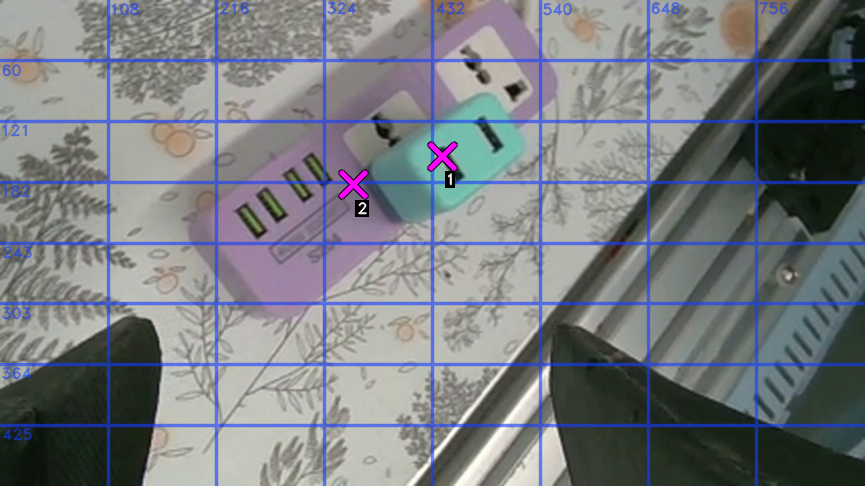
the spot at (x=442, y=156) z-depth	0.256 metres
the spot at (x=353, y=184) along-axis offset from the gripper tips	0.120 metres
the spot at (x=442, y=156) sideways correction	right 0.029 metres
